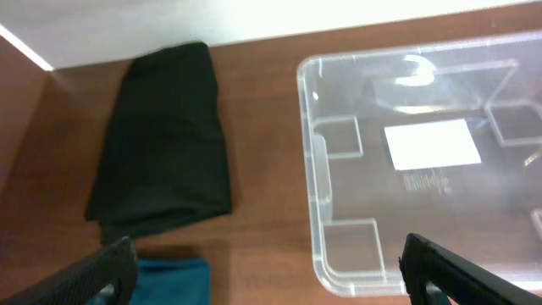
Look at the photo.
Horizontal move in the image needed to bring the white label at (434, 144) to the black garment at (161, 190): left.
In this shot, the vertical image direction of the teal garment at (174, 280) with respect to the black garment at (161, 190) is down.
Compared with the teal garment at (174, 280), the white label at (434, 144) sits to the right in the photo.
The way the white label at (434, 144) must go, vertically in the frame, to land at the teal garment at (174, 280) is down.
